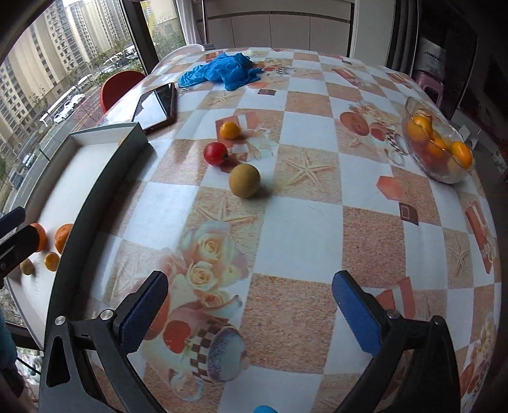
Would a person carrying the round yellow-brown fruit at (244, 178) over to the phone have to move it toward the right or the left side of the photo?
left
The phone is where the round yellow-brown fruit at (244, 178) needs to go. Does it have to move closer to the camera or farther from the camera?
farther
If the robot picked up the phone and set it down at the red fruit at (216, 152), would the object move farther from the camera or closer to the camera?
closer
To get to the phone, what vertical direction in the photo does the round yellow-brown fruit at (244, 178) need to move in?
up
If the fingers spread to 60mm, is the round yellow-brown fruit at (244, 178) narrow enough for them? Yes or no?
yes
camera frame: the location of the phone at (156, 111) relative to the small orange fruit at (230, 131), as left/right, up/down, forward/back distances? (Unit: mm) No need to be exact.
125mm left, 75mm up and 57mm forward
